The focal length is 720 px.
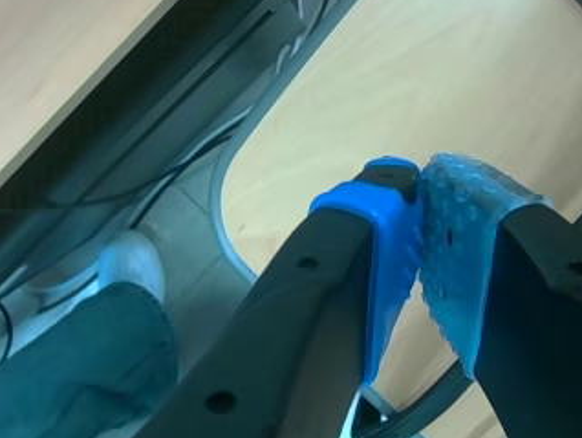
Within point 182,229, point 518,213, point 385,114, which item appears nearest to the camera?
point 518,213

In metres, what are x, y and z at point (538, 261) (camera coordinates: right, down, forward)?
(0.031, 0.005, 0.089)

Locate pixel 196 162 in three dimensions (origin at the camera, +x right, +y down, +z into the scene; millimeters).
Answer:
(-147, -92, 1156)

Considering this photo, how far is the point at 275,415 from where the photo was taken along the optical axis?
0.07 metres

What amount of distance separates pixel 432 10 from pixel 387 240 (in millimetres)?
312

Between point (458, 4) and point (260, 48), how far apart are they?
1.375 feet

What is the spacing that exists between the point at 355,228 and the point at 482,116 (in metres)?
0.32

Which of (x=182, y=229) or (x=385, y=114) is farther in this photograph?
(x=182, y=229)

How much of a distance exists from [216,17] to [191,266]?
66.8 cm

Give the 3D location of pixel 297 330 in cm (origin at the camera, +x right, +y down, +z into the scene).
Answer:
(0.1, 1.2, 8.0)

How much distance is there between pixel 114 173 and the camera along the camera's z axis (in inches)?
26.39

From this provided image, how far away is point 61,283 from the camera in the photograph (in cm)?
116.2

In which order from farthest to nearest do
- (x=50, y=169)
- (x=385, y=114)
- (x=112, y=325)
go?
(x=112, y=325) > (x=50, y=169) > (x=385, y=114)

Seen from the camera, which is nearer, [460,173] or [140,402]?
[460,173]

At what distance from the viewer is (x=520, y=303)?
95 millimetres

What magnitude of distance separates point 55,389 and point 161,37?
544 millimetres

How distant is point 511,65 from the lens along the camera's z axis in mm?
391

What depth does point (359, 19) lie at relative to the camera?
0.39 m

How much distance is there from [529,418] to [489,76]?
0.33m

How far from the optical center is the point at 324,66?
40.0cm

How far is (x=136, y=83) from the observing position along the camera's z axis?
572mm

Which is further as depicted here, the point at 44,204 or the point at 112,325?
the point at 112,325

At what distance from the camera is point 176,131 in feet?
2.52
